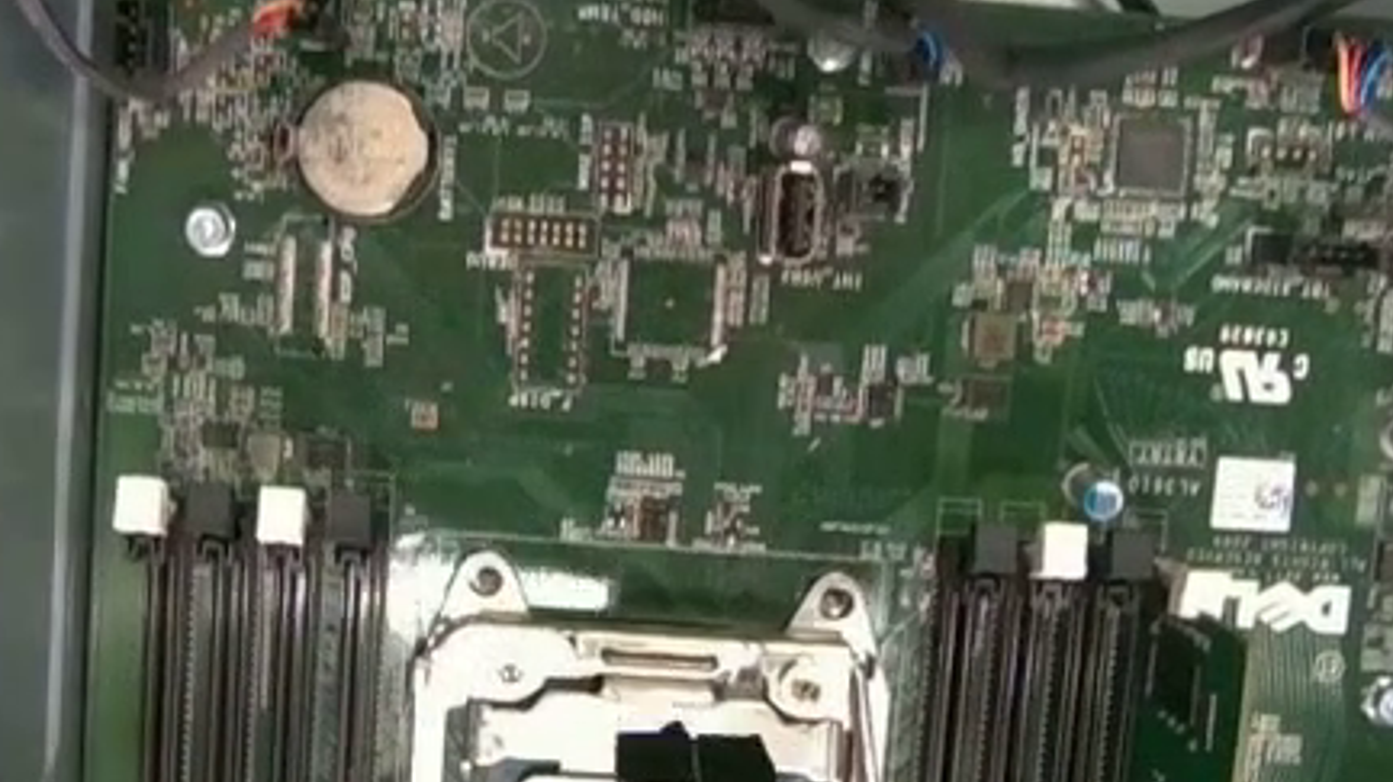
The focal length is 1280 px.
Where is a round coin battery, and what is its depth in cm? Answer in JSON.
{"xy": [365, 152], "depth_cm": 19.3}
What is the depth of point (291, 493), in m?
0.184
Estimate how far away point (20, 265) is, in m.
0.177
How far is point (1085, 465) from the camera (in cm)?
20.5
